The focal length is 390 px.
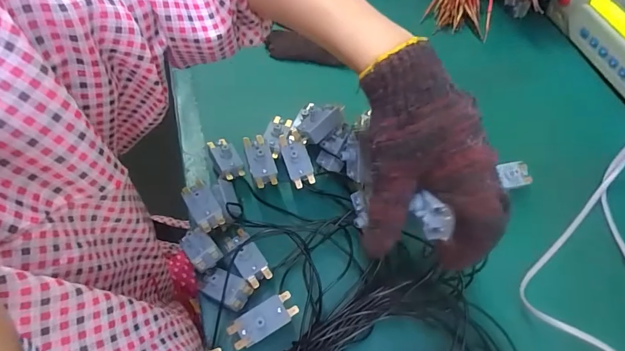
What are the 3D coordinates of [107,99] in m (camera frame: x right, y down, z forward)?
(-0.134, -0.050, 0.254)

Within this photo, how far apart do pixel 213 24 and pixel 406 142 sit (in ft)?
0.532

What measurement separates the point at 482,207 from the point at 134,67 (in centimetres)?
24.2

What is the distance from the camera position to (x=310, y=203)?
45.0 centimetres

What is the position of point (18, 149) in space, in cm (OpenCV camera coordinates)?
(-14.5, -1.3, 19.1)

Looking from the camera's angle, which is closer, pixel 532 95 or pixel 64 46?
pixel 64 46

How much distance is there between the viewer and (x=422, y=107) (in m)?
0.248

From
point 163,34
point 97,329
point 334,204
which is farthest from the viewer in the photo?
point 334,204

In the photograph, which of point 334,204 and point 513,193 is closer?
point 334,204

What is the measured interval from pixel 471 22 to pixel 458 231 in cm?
46.4

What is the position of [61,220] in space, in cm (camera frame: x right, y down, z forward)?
(-14.3, 2.6, 22.2)

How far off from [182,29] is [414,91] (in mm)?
164

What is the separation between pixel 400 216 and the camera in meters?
0.251

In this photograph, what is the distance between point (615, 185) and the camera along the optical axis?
17.57 inches

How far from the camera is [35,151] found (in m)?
0.197

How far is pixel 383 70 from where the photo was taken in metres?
0.253

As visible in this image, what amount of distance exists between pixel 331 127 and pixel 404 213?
20.7 centimetres

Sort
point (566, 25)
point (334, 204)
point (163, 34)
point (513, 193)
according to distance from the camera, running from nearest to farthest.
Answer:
1. point (163, 34)
2. point (334, 204)
3. point (513, 193)
4. point (566, 25)

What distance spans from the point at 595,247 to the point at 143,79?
485 millimetres

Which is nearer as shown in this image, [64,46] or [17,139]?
[17,139]

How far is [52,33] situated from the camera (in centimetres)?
20.9

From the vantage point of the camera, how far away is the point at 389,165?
255mm

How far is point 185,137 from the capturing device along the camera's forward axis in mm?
501
